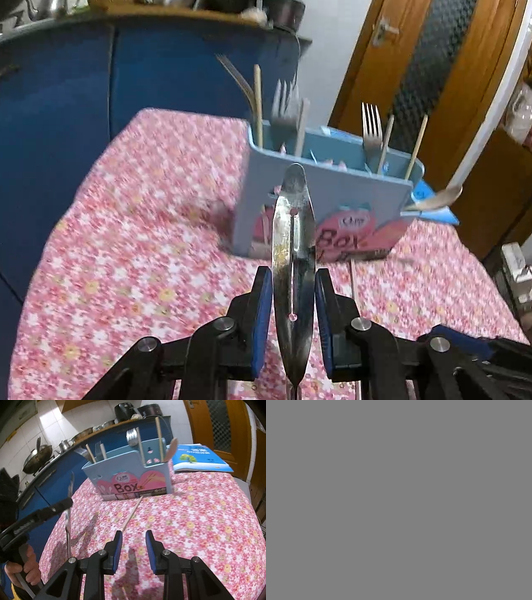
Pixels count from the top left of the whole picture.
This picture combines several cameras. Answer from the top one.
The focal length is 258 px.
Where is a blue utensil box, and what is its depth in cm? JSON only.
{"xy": [360, 198], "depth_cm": 21.4}
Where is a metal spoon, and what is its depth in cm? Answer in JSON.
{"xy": [293, 248], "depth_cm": 12.0}
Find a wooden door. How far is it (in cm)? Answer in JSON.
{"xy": [435, 55], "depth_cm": 108.4}
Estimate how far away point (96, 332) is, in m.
0.13
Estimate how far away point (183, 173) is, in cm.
30.6
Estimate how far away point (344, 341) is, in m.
0.07
